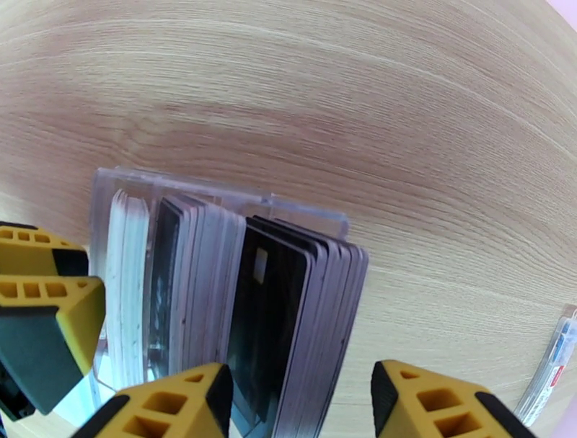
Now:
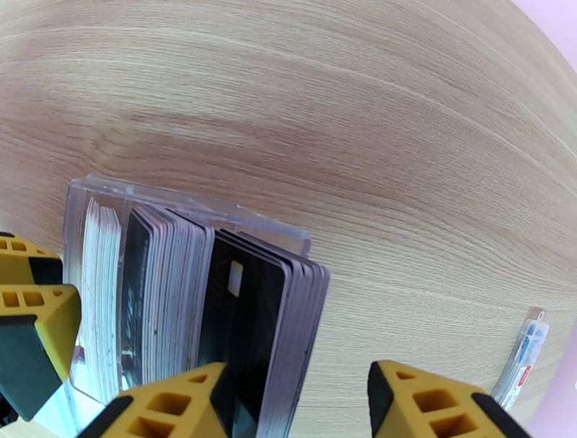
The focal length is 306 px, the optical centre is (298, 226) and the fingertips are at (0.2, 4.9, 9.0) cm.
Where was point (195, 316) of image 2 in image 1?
[225, 304]
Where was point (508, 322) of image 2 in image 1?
[544, 319]
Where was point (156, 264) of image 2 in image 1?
[186, 250]
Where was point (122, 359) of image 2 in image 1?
[149, 350]
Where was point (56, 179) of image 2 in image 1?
[87, 170]
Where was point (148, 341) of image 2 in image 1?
[176, 331]
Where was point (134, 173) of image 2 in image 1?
[169, 162]
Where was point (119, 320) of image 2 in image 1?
[147, 311]
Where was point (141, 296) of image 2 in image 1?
[169, 284]
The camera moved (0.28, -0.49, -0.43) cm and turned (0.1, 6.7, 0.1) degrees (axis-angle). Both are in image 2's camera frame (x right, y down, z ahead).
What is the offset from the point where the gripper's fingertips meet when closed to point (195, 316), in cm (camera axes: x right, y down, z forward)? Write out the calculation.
Same point in image 1: (225, 304)
Lens distortion: small
Corrected for the turn = (225, 304) rotated by (-0.1, -6.7, -0.1) degrees = (186, 308)
Shift in x = 186 − 195 = -9 px, too small to triangulate
Depth by eye ≈ 9.2 cm
Right of the camera ≈ -3.3 cm
Down from the camera ≈ 2.9 cm
From the fingertips = (right, down, depth) − fingertips = (-3.3, 2.9, 9.2) − (0.2, 4.9, 9.0) = (-3.5, -2.0, 0.2) cm
Would the fingertips close on that exact spot? maybe
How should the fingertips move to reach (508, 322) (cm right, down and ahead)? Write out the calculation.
Same point in image 1: (544, 319)
Lens distortion: too large to triangulate
Depth by eye ≈ 21.1 cm
Right of the camera ≈ 18.9 cm
Down from the camera ≈ 8.7 cm
From the fingertips = (right, down, depth) − fingertips = (18.9, 8.7, 21.1) − (0.2, 4.9, 9.0) = (18.7, 3.8, 12.1) cm
Would the fingertips close on that exact spot? no
